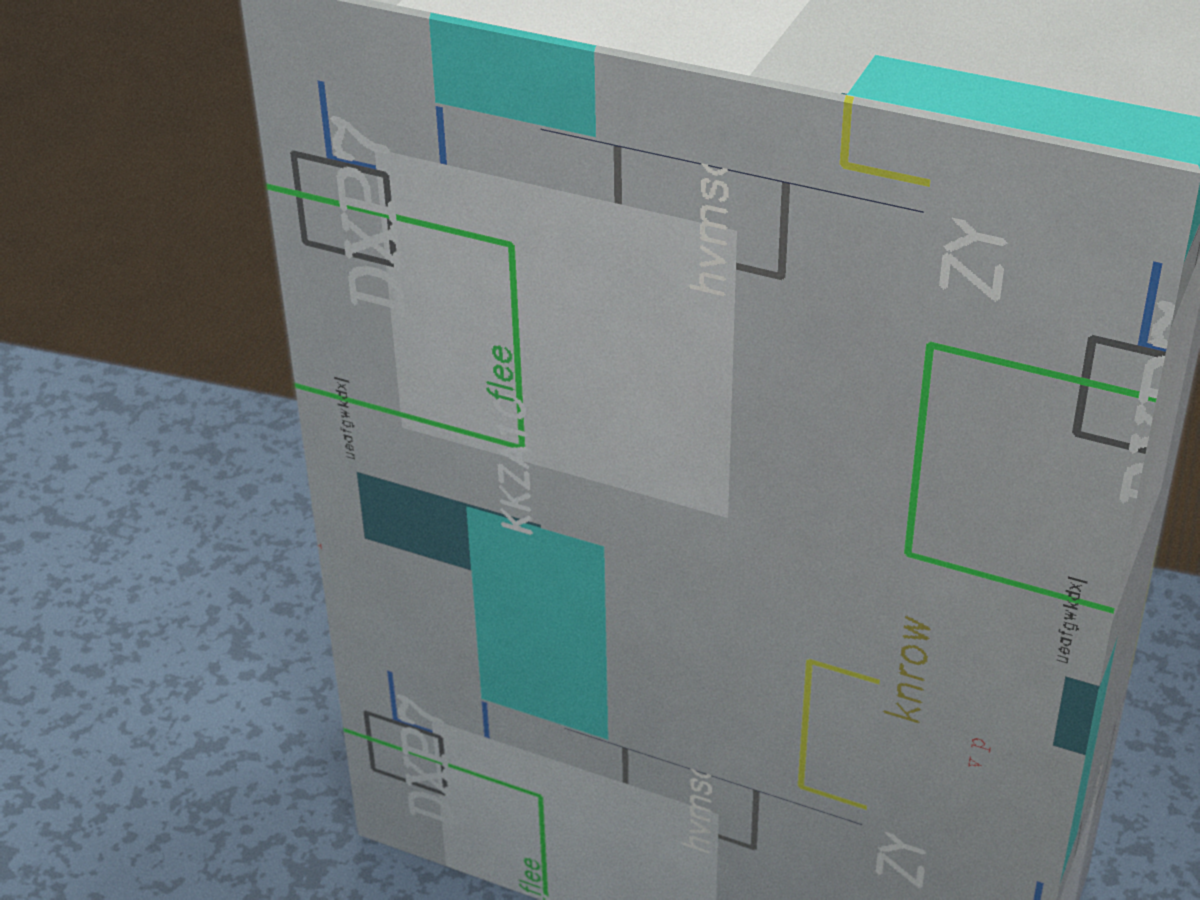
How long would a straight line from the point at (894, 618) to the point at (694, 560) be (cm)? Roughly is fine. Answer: 4 centimeters
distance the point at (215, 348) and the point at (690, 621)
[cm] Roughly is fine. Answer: 159 centimeters
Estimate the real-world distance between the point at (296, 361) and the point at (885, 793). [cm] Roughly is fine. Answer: 14 centimeters
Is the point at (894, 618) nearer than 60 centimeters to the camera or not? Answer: yes
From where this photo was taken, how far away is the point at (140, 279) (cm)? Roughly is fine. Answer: 201 centimeters
